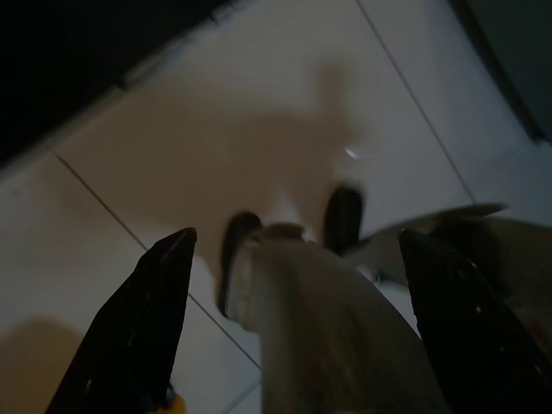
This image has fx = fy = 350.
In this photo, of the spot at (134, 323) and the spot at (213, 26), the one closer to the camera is the spot at (134, 323).
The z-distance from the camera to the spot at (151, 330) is 3 inches.
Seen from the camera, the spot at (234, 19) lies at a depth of 22 inches.
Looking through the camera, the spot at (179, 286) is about 4 inches away.
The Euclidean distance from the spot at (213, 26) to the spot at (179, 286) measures 22 inches.
